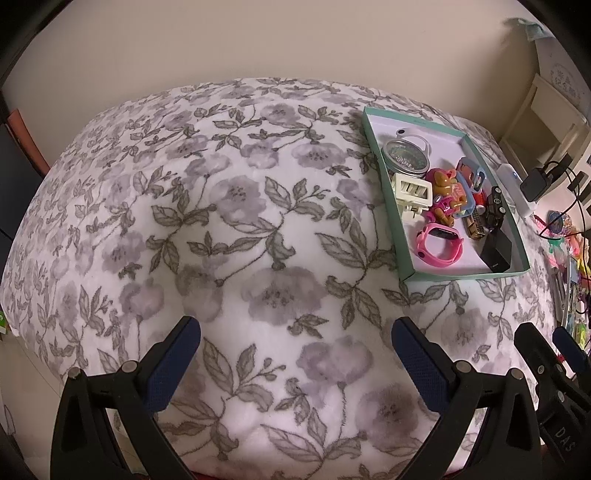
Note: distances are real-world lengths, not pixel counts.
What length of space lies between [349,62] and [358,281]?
0.495 m

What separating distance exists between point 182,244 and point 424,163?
12.56 inches

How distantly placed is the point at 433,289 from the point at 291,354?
0.164 metres

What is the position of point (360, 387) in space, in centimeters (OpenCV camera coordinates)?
(5.9, 12.0, 17.4)

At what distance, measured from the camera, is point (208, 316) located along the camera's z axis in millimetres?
201

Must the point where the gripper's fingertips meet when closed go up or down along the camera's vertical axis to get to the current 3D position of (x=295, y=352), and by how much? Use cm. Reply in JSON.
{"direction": "down", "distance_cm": 5.3}

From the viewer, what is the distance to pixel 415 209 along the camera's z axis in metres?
0.231

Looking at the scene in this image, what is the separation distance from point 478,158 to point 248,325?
1.520ft

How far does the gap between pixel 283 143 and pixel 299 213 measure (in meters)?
0.130

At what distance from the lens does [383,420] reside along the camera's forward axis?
15.7cm

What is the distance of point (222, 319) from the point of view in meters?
0.200

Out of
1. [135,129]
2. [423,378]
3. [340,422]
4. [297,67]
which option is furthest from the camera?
[297,67]

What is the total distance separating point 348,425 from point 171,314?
20.0 centimetres

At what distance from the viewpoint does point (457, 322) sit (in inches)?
7.72

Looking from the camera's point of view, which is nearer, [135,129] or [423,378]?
[423,378]

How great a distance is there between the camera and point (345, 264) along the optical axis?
22.5cm

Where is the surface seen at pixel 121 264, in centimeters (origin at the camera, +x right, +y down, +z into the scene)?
(-21.3, 1.3, 22.0)

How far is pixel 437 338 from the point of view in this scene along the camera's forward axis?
0.625 ft

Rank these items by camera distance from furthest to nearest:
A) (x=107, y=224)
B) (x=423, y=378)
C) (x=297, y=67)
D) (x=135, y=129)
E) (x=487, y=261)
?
(x=297, y=67)
(x=135, y=129)
(x=107, y=224)
(x=487, y=261)
(x=423, y=378)

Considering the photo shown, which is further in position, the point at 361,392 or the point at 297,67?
the point at 297,67

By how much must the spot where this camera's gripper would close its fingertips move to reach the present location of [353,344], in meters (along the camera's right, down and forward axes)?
(0.054, 0.048, 0.061)

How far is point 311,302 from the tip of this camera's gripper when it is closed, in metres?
0.080

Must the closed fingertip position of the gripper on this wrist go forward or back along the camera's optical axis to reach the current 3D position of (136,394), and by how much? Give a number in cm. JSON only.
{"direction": "back", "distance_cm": 8.2}

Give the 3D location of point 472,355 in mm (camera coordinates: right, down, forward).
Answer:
(201, 114, 178)

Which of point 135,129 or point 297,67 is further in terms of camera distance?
point 297,67

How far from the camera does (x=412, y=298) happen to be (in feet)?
0.687

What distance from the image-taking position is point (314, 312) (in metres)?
0.205
